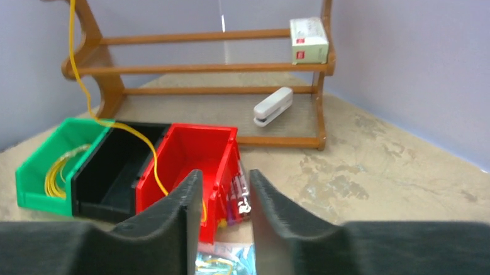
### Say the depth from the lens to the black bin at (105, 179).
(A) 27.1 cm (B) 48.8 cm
B

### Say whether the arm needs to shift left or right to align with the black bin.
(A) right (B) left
B

